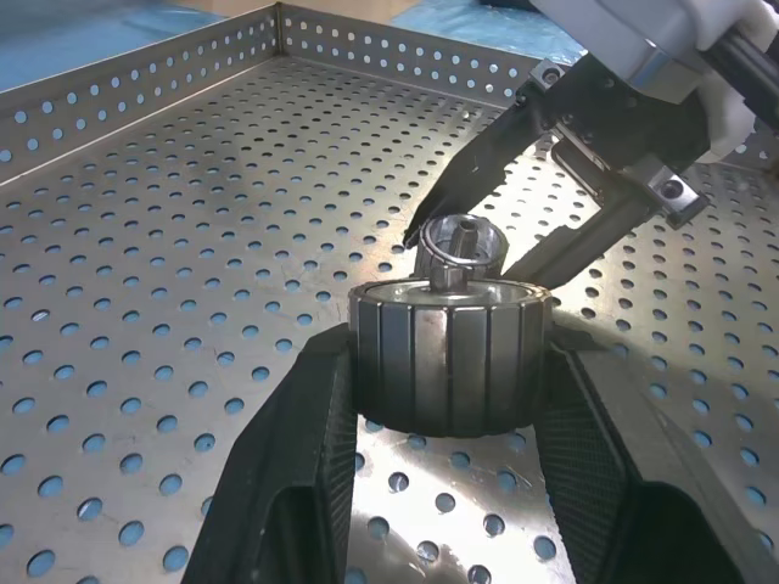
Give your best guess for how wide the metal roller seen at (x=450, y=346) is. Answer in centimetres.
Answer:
3.4
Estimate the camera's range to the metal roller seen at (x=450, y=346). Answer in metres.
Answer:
0.081
